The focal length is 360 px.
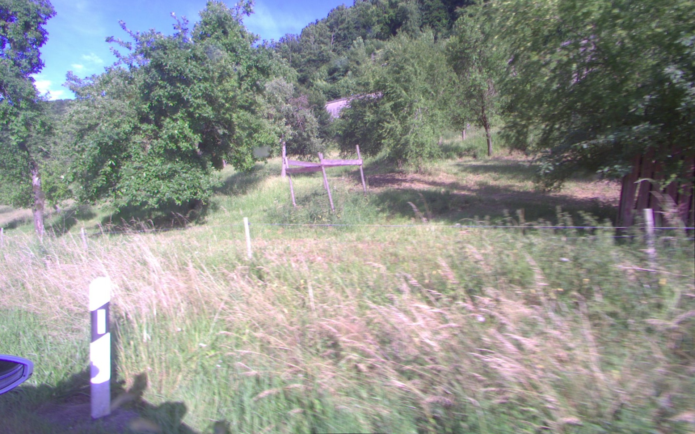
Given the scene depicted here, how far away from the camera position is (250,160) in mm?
14236

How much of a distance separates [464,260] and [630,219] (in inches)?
145

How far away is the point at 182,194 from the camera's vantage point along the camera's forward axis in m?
11.5

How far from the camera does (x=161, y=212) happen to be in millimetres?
15825

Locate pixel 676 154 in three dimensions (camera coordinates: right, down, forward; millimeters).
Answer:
(5959, -1198, 6443)

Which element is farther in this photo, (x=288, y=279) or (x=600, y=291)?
(x=288, y=279)

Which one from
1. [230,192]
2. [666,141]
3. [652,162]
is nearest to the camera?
[666,141]

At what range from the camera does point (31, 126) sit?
13561 mm

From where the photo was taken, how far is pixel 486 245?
6897mm

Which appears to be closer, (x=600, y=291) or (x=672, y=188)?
(x=600, y=291)

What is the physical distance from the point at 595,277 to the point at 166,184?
11583 mm

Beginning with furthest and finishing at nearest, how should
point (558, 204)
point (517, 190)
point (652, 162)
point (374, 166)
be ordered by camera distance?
point (374, 166) → point (517, 190) → point (558, 204) → point (652, 162)

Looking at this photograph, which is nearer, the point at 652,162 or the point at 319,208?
the point at 652,162

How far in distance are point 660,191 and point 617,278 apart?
485 cm

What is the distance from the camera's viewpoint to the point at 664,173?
6.55 m

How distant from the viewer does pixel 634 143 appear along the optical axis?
593 cm

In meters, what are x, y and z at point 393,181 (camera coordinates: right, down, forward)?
(2.10, -1.87, 16.49)

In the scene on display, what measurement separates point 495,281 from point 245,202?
12253mm

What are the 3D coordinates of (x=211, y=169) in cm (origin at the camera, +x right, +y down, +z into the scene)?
(-518, -200, 1351)

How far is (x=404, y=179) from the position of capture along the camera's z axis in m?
16.6

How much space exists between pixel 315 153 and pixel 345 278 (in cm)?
2365

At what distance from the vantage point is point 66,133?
1155 cm

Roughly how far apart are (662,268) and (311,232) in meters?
7.23
